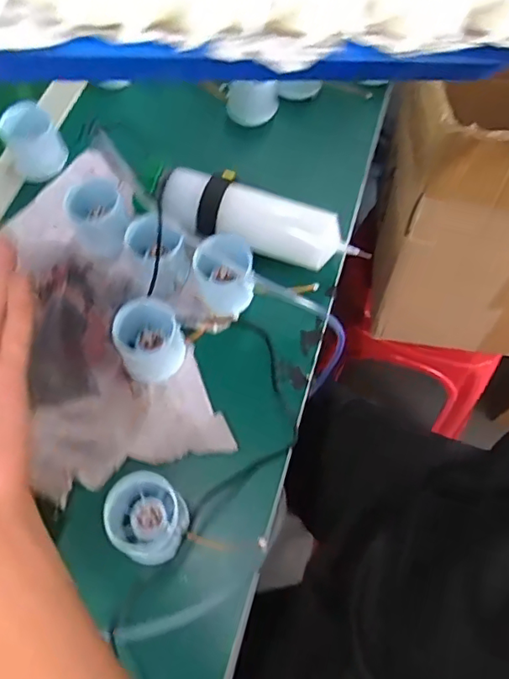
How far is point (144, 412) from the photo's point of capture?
0.453 metres

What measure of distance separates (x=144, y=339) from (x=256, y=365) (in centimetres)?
10.0

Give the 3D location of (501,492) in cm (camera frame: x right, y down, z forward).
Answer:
(19.6, 12.1, 42.3)

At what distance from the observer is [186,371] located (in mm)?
472

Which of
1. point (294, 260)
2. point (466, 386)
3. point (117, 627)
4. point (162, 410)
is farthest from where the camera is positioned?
point (466, 386)

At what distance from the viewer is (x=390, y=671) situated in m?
0.393

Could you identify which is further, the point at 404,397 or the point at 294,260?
the point at 404,397

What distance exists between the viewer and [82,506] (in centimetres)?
41.9

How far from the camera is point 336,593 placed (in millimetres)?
510

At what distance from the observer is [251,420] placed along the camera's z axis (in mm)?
449

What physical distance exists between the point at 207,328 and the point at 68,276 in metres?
0.146

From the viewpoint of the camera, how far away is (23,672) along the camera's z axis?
0.222m

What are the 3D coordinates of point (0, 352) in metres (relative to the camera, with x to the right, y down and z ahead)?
(-0.138, 0.007, 0.291)

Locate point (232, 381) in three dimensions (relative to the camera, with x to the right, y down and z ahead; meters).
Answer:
(-0.019, 0.037, 0.467)

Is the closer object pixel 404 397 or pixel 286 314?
pixel 286 314

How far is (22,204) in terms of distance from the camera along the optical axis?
558 millimetres

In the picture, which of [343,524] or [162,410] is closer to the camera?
[162,410]

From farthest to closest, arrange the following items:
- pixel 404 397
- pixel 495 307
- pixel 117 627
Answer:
pixel 404 397
pixel 495 307
pixel 117 627

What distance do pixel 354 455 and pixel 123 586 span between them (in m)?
0.252

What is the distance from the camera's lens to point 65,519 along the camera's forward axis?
1.345ft

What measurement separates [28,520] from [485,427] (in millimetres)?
1163

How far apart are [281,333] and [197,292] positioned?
87mm

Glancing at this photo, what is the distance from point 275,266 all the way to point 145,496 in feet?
0.782
